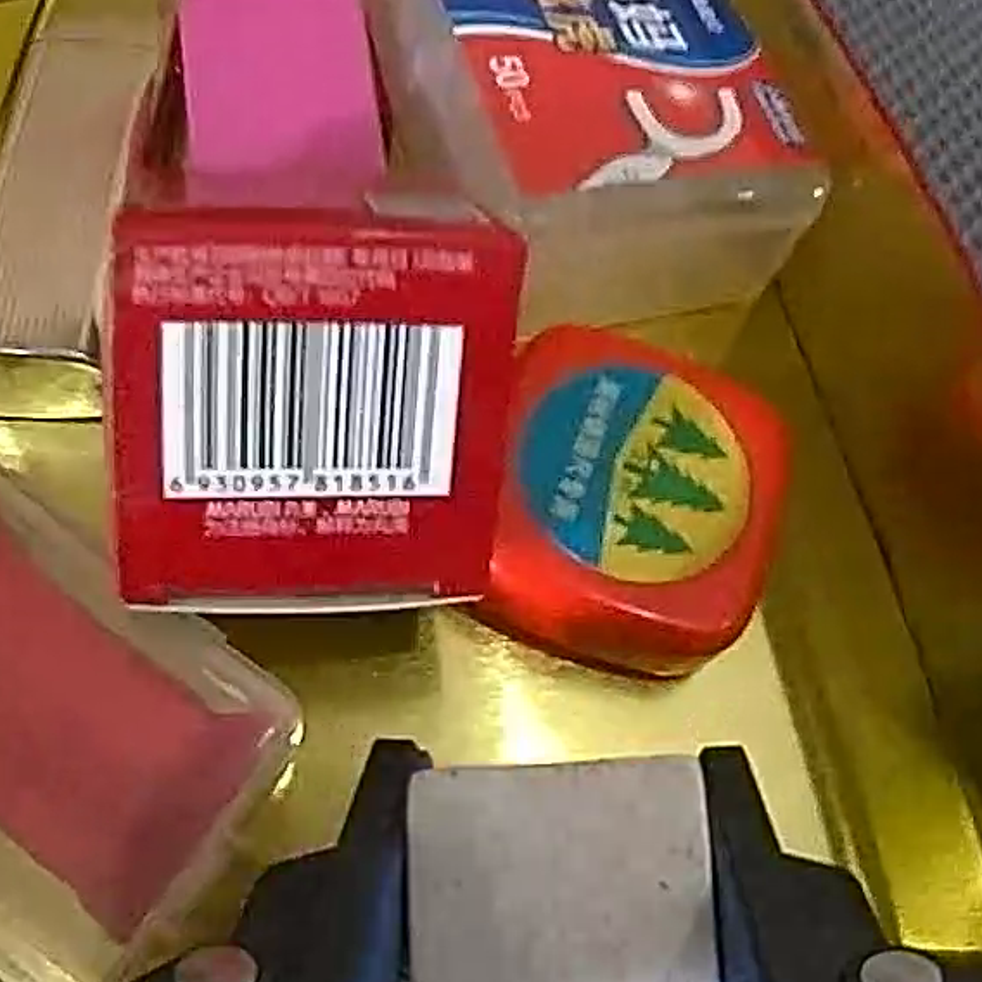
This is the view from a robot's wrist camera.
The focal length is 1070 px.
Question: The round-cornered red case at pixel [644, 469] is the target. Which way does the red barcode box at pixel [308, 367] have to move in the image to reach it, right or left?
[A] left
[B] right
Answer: [B] right

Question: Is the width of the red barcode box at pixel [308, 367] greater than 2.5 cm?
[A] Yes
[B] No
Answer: [A] Yes

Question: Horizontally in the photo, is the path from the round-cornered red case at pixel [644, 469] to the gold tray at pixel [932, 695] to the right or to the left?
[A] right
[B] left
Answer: [A] right

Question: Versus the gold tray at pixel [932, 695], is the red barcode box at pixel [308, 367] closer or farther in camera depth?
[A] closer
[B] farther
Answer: [A] closer

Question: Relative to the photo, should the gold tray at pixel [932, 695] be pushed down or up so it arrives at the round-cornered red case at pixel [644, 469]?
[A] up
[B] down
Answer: [A] up

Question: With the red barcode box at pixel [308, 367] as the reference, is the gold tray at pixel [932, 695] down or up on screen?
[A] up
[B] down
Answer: [B] down

